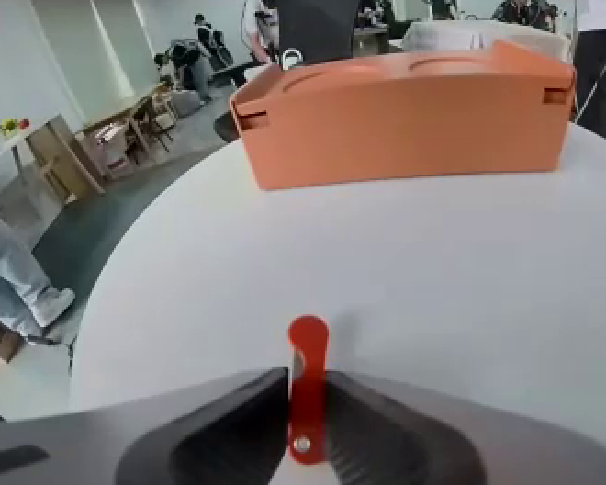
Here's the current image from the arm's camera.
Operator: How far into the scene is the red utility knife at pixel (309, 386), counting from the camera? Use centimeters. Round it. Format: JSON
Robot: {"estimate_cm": 10}
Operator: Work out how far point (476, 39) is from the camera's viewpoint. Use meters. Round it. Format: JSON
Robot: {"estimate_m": 0.80}
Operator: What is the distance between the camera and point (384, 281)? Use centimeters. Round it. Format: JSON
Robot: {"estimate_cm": 15}
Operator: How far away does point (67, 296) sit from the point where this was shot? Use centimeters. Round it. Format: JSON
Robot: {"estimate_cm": 126}
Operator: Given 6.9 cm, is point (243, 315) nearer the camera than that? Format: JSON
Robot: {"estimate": false}
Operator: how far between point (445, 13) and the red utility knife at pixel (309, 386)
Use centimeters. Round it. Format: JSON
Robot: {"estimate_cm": 605}
